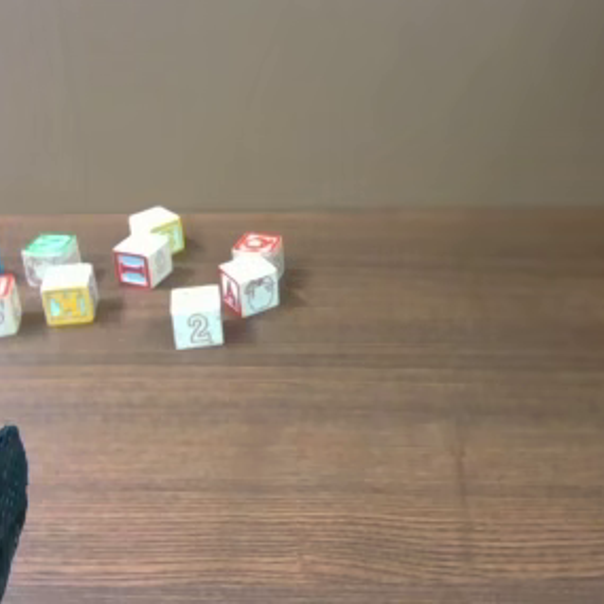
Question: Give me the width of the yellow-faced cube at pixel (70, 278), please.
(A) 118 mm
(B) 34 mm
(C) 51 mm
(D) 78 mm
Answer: (B) 34 mm

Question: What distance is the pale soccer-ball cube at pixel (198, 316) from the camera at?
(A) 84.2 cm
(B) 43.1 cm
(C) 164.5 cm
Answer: (B) 43.1 cm

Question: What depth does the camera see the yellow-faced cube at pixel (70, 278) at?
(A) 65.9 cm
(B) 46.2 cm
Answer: (B) 46.2 cm

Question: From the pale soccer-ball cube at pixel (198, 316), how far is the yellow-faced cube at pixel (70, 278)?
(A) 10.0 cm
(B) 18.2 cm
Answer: (A) 10.0 cm

